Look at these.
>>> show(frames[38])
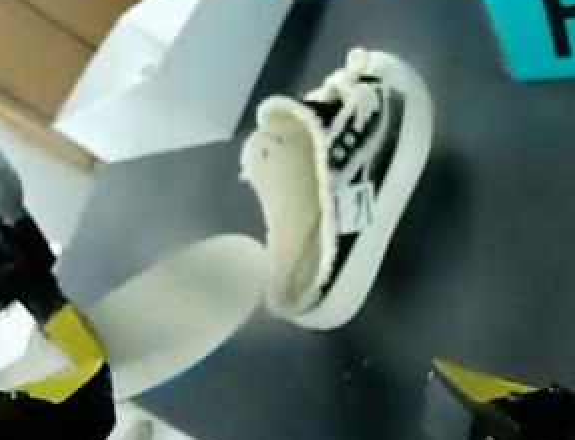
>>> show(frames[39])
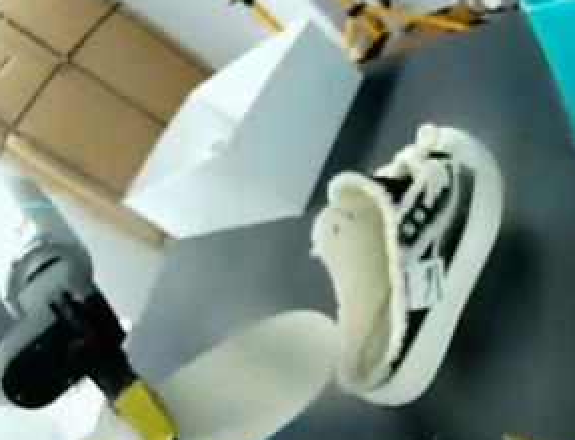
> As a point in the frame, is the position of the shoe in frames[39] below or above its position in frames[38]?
Below.
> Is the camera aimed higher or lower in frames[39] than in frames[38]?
Higher.
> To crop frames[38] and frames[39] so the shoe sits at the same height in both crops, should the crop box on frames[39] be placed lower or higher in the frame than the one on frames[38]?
Lower.
